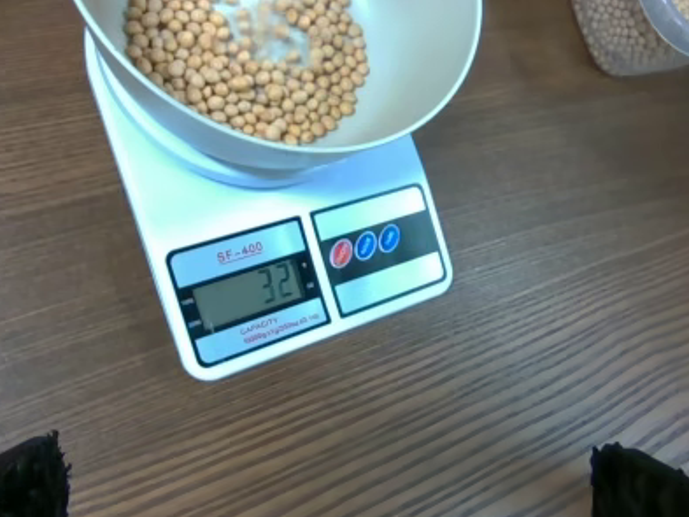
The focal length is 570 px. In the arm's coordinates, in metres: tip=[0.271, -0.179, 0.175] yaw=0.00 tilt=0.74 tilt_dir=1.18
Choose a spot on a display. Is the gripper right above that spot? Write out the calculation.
Display: at (249, 293)
Going straight down, the gripper lands at: (207, 423)
Offset right in the picture ≈ 0.014 m
Offset up in the picture ≈ 0.060 m
Picture right, in the arm's axes = (cos(yaw), sin(yaw)) = (cos(0.00), sin(0.00)) = (1.000, 0.000)
Picture up, in the arm's axes = (-sin(yaw), cos(yaw)) = (0.000, 1.000)
Move = offset right × picture right + offset up × picture up = 0.014 × (1.000, 0.000) + 0.060 × (0.000, 1.000) = (0.014, 0.060) m
New position = tip + move = (0.271, -0.179) + (0.014, 0.060) = (0.285, -0.119) m
Length of the move = √(0.014² + 0.060²) = 0.062 m
Lined up (within 0.02 m)? 0.062 ≥ 0.02, so no
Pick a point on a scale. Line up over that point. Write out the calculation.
Scale: at (297, 253)
Going straight down, the gripper lands at: (207, 423)
Offset right in the picture ≈ 0.036 m
Offset up in the picture ≈ 0.081 m
Picture right, in the arm's axes = (cos(yaw), sin(yaw)) = (cos(0.00), sin(0.00)) = (1.000, 0.000)
Picture up, in the arm's axes = (-sin(yaw), cos(yaw)) = (0.000, 1.000)
Move = offset right × picture right + offset up × picture up = 0.036 × (1.000, 0.000) + 0.081 × (0.000, 1.000) = (0.036, 0.081) m
New position = tip + move = (0.271, -0.179) + (0.036, 0.081) = (0.307, -0.098) m
Length of the move = √(0.036² + 0.081²) = 0.089 m
Lined up before moving (within 0.02 m)? 0.089 ≥ 0.02, so no
